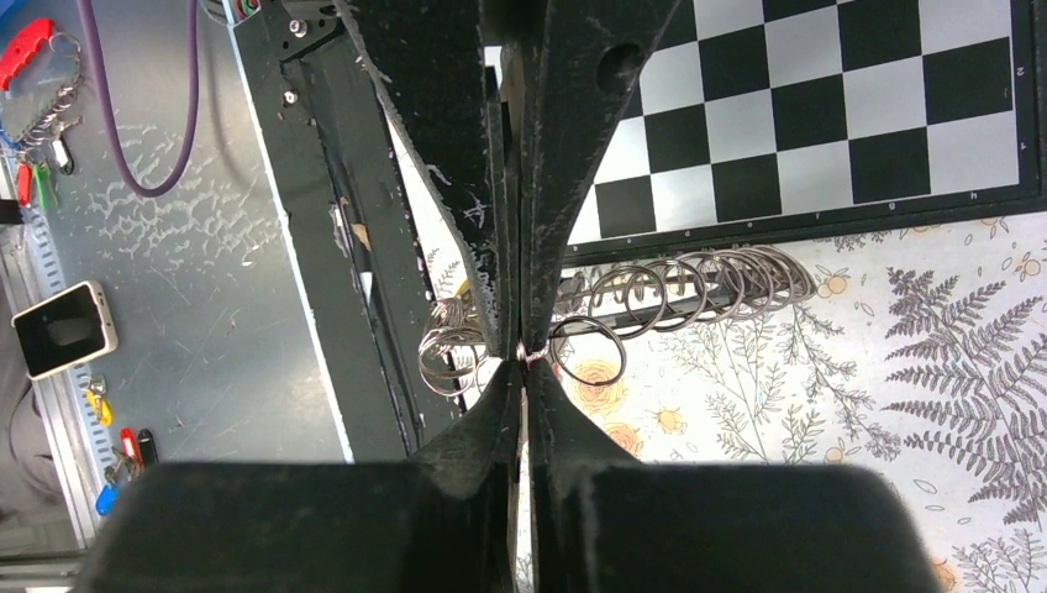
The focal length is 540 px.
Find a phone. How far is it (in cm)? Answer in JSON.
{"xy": [67, 330], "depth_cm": 58.8}
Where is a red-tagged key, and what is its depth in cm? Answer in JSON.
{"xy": [27, 192], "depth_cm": 59.7}
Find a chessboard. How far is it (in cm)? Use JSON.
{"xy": [830, 114], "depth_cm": 28.7}
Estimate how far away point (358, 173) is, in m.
0.430
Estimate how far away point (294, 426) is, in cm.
48.9
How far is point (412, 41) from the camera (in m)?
0.073
